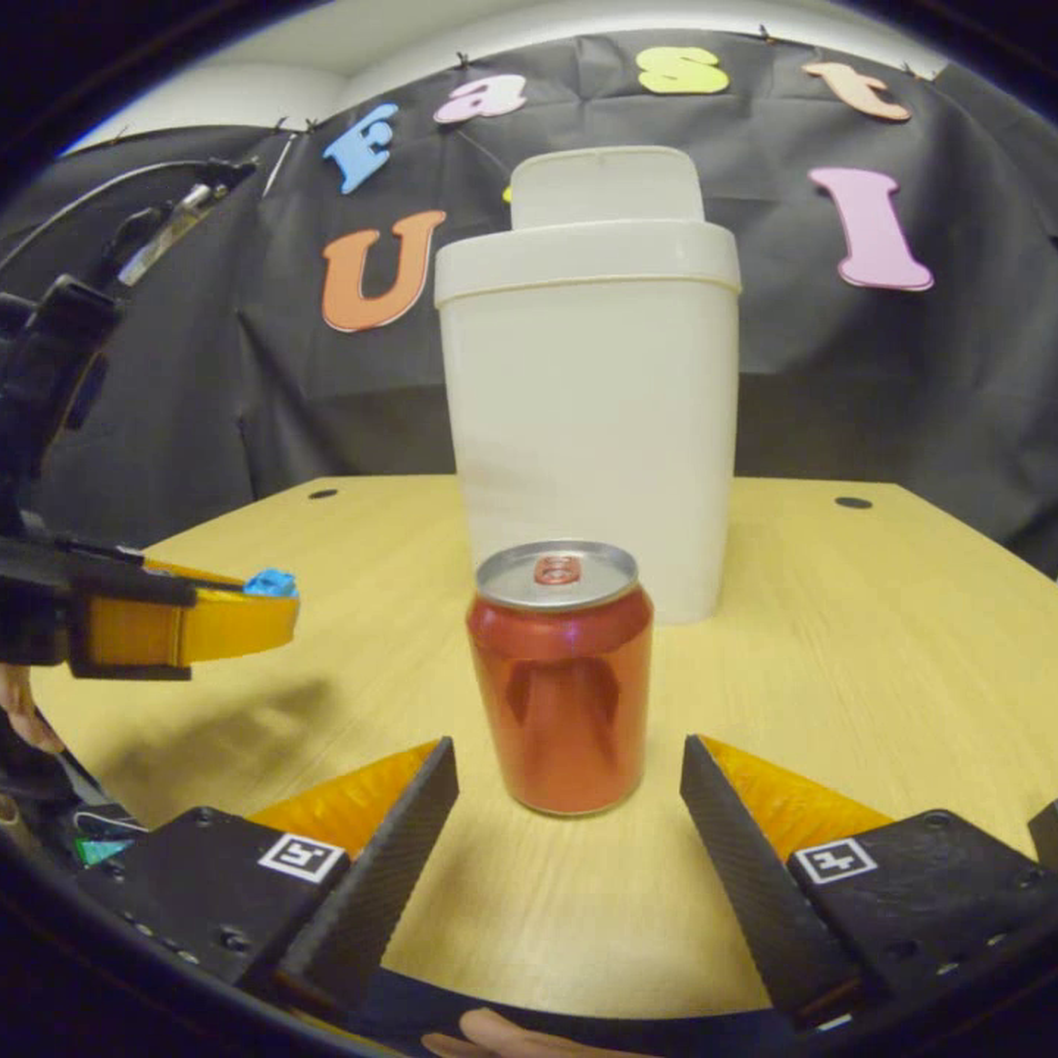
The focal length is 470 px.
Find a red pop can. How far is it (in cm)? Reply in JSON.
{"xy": [560, 676], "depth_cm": 14.0}
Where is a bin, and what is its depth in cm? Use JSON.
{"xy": [589, 381], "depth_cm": 26.4}
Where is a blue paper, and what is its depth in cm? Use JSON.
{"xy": [269, 582], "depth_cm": 20.4}
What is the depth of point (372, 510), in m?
0.65
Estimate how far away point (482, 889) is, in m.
0.13
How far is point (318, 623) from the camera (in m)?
0.33
